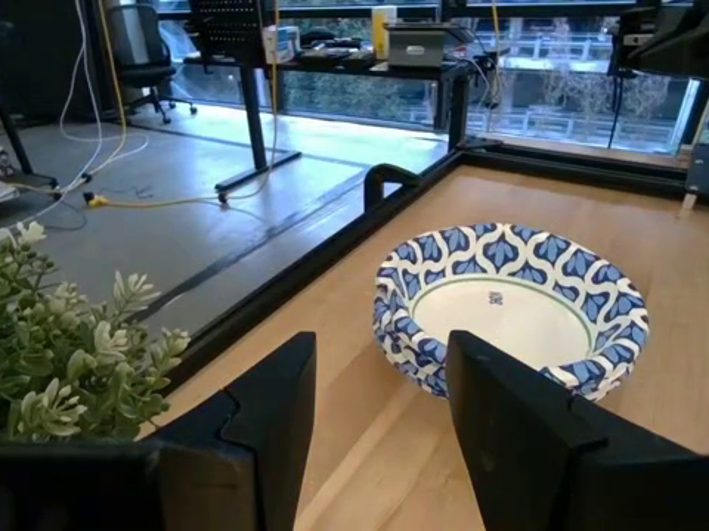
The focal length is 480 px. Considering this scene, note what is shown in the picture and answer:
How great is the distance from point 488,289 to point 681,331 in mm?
165

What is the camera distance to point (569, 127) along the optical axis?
117.29 inches

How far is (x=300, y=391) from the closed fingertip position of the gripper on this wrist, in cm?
3.4

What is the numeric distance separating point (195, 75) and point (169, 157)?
38.34 inches

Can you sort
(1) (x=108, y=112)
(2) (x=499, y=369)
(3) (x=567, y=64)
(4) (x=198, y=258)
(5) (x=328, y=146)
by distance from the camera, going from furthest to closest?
1. (1) (x=108, y=112)
2. (5) (x=328, y=146)
3. (3) (x=567, y=64)
4. (4) (x=198, y=258)
5. (2) (x=499, y=369)

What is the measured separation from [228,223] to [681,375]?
95.55 inches

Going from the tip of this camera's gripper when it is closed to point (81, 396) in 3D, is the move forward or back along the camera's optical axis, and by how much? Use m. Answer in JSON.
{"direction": "forward", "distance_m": 0.034}

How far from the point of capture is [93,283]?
6.926 feet

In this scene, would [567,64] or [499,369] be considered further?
[567,64]

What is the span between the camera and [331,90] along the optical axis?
360.3 cm

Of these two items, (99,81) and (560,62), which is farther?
(99,81)

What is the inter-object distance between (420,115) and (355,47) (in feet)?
4.182

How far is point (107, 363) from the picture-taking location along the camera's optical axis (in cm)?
15.6

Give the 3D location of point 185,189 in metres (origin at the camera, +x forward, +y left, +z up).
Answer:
(2.988, 1.070, 0.480)

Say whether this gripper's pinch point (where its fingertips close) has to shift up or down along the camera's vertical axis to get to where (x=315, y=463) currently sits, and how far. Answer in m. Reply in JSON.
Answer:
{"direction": "down", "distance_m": 0.112}

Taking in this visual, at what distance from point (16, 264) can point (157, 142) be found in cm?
413.9

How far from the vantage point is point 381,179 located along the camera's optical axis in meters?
0.661

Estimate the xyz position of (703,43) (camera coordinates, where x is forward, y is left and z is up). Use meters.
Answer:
(0.419, -0.301, 0.192)

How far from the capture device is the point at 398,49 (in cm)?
193.0

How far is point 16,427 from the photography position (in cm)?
13.4

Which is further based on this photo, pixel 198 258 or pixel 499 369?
pixel 198 258

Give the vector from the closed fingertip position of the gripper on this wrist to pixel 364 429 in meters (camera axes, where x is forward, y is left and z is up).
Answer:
(0.227, 0.001, -0.096)

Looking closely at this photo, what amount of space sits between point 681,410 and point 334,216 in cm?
229.7

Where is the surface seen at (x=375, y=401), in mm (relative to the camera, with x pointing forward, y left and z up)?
(361, -16, -103)

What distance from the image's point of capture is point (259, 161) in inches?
123.47

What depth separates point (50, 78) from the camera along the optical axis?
13.021 ft

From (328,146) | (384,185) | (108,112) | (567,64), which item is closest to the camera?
(384,185)
